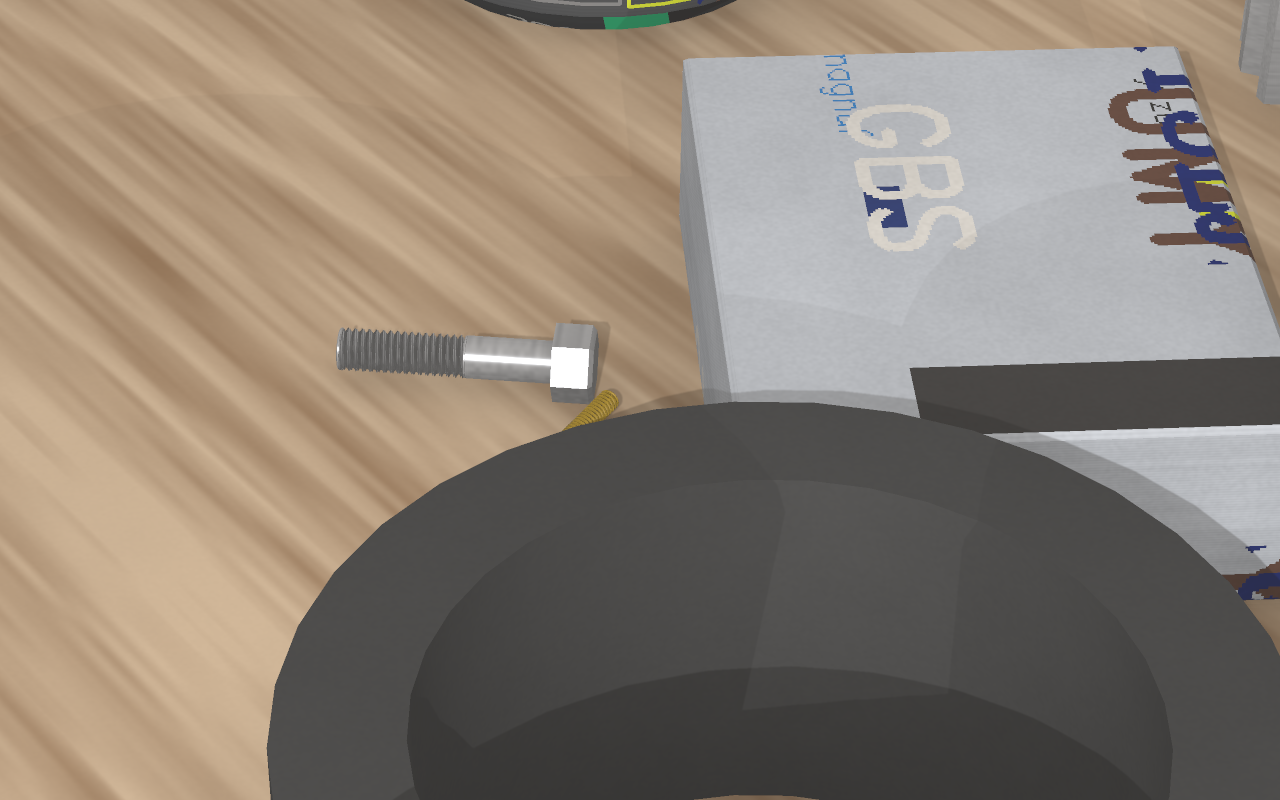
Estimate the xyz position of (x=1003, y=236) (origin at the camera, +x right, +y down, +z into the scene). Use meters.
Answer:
(0.047, -0.021, 0.430)

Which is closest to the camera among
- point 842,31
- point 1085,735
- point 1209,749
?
point 1209,749

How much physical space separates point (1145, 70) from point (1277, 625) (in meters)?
0.089

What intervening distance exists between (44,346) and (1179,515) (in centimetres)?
15.8

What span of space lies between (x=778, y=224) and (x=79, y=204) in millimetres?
112

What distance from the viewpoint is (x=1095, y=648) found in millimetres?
348

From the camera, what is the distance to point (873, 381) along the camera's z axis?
40.6 centimetres

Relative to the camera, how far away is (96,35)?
51.9 centimetres

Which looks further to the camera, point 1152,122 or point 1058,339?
point 1152,122

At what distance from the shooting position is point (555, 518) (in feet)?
1.161

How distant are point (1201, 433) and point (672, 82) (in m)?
0.138

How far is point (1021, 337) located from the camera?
413mm

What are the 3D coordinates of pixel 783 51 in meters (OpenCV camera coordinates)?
(0.022, -0.055, 0.518)

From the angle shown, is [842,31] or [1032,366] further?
[842,31]

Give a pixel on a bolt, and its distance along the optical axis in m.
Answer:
[482, 357], 0.444 m

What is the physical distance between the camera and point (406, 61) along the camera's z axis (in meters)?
0.514

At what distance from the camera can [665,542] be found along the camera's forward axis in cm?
36.2

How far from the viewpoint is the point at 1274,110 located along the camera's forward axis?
507 mm
